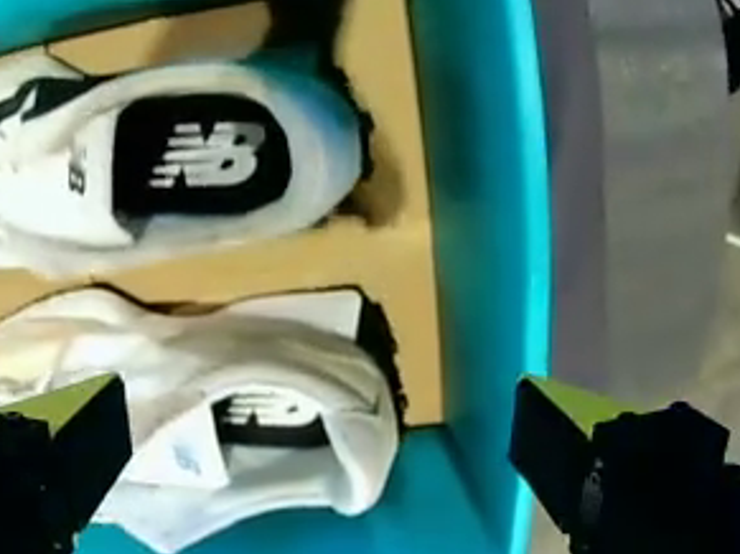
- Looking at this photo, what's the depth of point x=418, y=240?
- 0.313 meters.
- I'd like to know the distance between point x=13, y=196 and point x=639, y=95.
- 0.356 meters.
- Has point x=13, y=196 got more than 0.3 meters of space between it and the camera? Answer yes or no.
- No.
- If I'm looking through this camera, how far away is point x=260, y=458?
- 0.285 meters.
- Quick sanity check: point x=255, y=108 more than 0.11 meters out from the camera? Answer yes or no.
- Yes.
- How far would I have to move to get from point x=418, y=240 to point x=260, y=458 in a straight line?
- 0.154 meters.
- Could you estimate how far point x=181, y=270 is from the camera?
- 0.302 meters.
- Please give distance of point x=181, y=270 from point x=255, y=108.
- 0.118 meters.
